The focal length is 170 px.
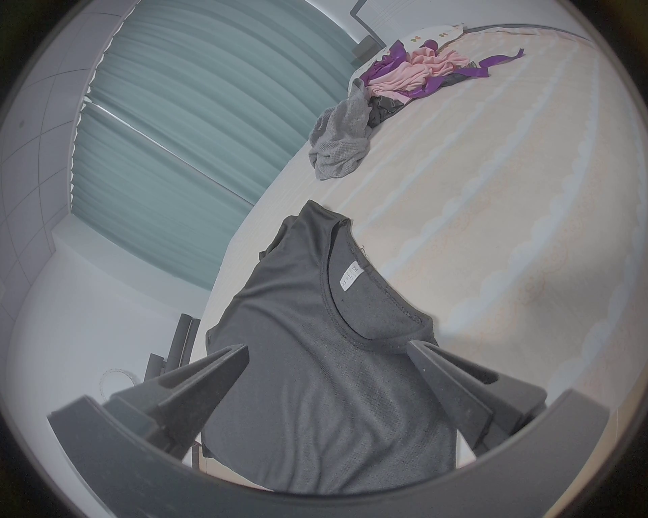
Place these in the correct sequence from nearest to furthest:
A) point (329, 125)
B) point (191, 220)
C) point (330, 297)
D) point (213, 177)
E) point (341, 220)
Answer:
1. point (330, 297)
2. point (341, 220)
3. point (329, 125)
4. point (213, 177)
5. point (191, 220)

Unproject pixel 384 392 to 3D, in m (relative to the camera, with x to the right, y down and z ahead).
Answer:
(0.046, 0.101, 0.108)

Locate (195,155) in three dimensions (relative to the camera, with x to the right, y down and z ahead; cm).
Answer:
(-112.8, -90.8, 118.6)

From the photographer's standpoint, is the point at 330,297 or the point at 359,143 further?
the point at 359,143

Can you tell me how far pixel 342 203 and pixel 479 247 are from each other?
21.7 cm

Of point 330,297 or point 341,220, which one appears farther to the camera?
point 341,220

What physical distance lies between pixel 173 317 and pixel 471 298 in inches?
107.51

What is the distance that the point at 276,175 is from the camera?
57.66 inches

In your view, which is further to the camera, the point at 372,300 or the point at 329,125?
the point at 329,125

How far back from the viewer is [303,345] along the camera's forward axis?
19.5 centimetres

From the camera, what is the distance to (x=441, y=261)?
0.419ft

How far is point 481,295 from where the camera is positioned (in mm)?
94

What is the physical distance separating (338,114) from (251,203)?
1.53m

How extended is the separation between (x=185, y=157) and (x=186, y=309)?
187.4 centimetres

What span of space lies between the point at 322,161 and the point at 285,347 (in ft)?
1.10

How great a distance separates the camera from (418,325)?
0.382 ft

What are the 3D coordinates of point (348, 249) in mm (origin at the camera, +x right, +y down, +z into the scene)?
(31, -12, 214)

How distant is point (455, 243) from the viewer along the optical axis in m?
0.12

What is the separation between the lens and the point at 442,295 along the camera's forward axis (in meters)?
0.12

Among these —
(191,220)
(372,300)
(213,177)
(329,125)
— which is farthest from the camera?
(191,220)

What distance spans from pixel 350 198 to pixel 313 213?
73 mm

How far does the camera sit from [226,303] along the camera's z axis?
56.9cm

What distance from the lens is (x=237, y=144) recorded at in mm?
1220
